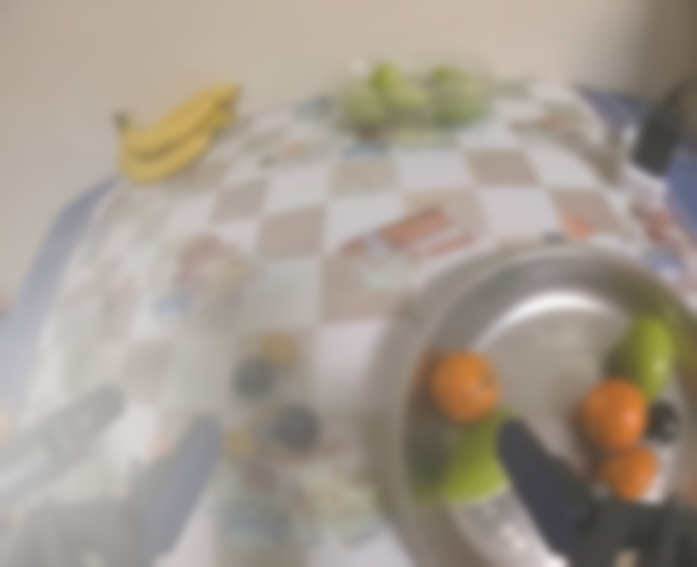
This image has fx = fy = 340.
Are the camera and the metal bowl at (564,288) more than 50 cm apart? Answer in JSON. {"estimate": false}
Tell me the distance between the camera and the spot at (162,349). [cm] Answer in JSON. {"estimate_cm": 25.0}
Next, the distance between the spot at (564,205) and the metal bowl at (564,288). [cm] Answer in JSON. {"estimate_cm": 9.6}
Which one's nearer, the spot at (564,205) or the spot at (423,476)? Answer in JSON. {"estimate": "spot at (423,476)"}
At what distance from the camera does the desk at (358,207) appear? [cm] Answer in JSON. {"estimate_cm": 28.1}
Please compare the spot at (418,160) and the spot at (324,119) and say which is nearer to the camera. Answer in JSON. {"estimate": "spot at (418,160)"}
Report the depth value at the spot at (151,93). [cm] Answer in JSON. {"estimate_cm": 41.2}
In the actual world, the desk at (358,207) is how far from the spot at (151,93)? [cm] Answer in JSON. {"estimate_cm": 43.7}
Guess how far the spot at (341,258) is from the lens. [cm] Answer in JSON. {"estimate_cm": 25.4}
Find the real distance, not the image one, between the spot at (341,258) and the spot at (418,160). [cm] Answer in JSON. {"estimate_cm": 13.3}
